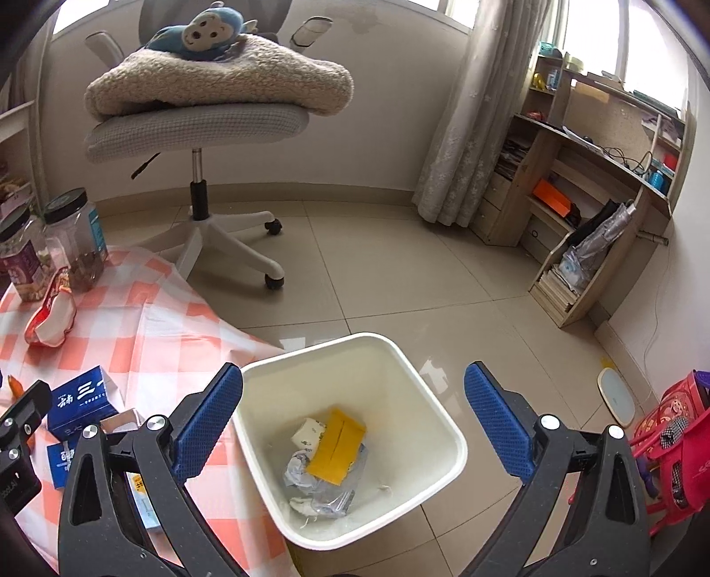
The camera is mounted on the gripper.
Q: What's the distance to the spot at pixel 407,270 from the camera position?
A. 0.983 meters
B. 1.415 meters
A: A
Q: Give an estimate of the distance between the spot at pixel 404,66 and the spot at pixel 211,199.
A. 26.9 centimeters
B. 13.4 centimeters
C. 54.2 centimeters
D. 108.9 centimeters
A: D
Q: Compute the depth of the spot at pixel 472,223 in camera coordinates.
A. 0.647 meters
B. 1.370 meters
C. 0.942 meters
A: B
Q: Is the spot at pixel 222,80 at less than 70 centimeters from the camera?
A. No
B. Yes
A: B
